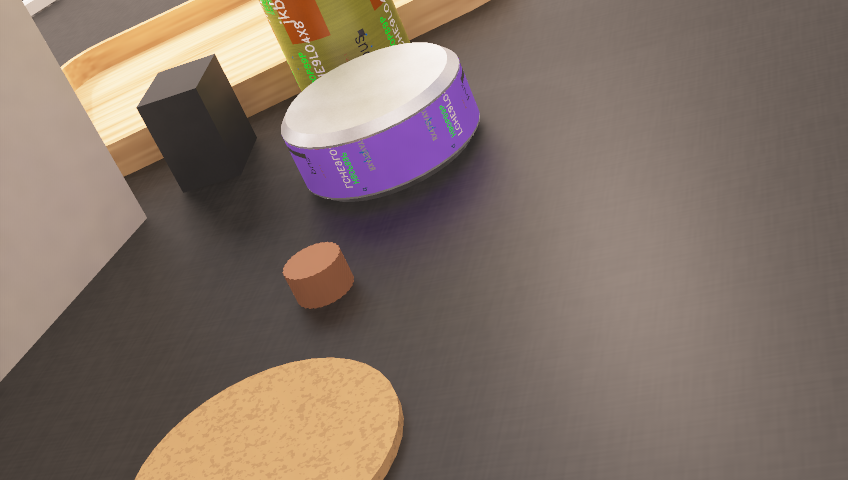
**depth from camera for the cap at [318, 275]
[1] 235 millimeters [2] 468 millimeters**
2

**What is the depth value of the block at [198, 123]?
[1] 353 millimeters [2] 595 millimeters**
2

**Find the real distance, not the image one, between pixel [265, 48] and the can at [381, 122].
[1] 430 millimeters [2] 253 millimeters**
2

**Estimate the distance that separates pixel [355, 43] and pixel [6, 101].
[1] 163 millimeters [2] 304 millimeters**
1

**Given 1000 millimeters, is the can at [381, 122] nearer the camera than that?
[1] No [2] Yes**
2

